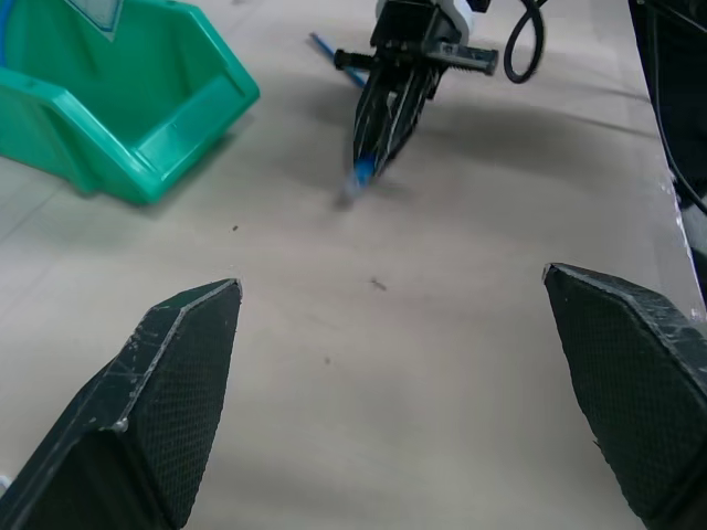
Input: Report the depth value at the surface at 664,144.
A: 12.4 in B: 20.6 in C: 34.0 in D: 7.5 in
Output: A
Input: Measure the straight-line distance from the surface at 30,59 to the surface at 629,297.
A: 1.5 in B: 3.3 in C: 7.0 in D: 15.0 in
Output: D
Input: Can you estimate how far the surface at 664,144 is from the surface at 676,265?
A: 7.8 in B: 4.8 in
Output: B
